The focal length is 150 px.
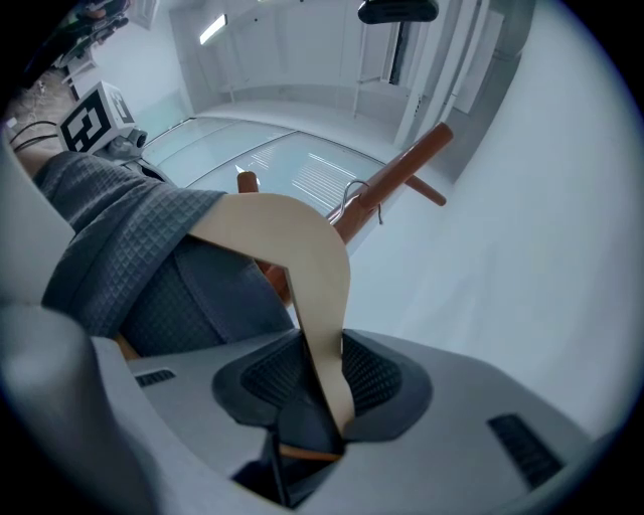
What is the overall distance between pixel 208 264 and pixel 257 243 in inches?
1.56

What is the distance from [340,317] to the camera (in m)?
0.11

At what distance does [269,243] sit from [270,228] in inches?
0.40

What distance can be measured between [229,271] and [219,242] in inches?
0.83

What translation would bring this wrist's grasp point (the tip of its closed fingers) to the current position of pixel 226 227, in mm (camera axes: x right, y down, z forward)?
(-57, -72, -15)

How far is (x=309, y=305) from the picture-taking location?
10.1 cm

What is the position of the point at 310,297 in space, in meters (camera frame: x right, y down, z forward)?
(-0.009, 0.028, 0.101)

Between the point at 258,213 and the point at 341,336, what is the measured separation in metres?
0.11

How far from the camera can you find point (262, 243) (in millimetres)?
96

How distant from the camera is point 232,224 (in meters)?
0.09

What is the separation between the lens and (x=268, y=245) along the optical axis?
97 mm

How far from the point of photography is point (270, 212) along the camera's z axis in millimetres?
98

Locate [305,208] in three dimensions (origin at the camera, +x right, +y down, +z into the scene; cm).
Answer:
(-1.2, -3.3, 10.3)

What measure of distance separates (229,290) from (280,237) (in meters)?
0.05

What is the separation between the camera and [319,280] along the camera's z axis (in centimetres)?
10.3

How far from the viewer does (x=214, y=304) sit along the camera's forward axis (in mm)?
91

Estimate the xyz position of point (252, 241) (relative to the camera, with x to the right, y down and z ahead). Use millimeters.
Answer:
(-47, -9, 95)

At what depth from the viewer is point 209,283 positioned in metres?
0.09

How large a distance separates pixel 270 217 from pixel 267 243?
18 millimetres
